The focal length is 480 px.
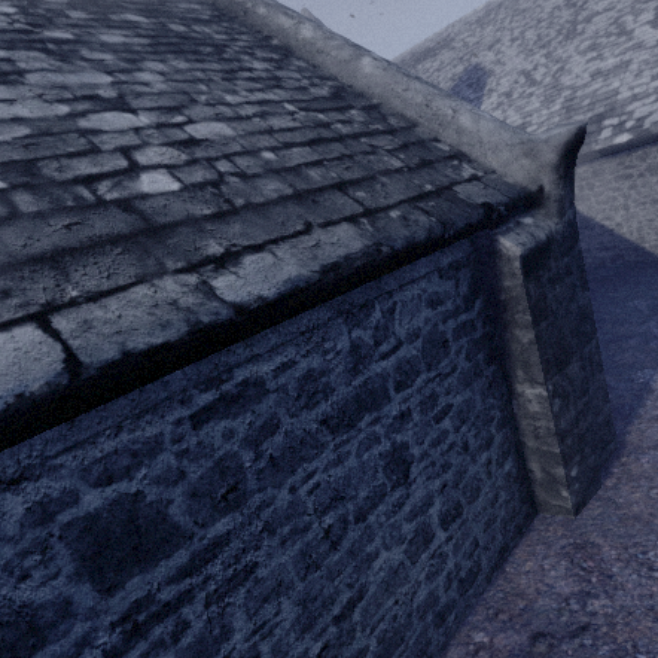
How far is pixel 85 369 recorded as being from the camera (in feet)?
5.94

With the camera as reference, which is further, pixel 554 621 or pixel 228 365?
pixel 554 621

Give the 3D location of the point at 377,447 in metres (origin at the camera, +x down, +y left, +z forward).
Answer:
(0.76, -0.32, 3.00)

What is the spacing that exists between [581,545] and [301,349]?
10.0 feet

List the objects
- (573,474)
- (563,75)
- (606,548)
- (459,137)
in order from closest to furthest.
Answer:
(606,548) → (573,474) → (459,137) → (563,75)

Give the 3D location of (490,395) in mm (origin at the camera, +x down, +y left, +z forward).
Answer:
(556, -1362, 3867)

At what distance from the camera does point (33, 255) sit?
7.28 feet

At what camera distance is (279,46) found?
5.22 metres

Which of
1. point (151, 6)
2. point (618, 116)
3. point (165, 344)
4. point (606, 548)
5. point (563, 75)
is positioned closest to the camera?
point (165, 344)

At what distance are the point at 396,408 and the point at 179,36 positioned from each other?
13.2ft

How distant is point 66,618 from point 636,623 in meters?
3.41

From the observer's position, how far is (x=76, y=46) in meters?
3.91

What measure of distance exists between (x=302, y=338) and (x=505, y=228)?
6.88ft

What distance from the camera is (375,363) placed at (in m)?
3.03

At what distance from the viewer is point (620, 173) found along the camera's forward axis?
11.1m

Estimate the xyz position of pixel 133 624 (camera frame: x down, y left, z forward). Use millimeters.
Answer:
(1244, 813, 2052)

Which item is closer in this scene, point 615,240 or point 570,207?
point 570,207

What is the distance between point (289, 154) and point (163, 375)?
2.10 metres

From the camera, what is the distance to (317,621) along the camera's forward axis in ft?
8.70

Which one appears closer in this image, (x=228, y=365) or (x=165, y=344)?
(x=165, y=344)

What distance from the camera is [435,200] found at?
350 cm

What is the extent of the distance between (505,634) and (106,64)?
515 centimetres

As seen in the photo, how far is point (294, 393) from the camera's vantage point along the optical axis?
2619 mm
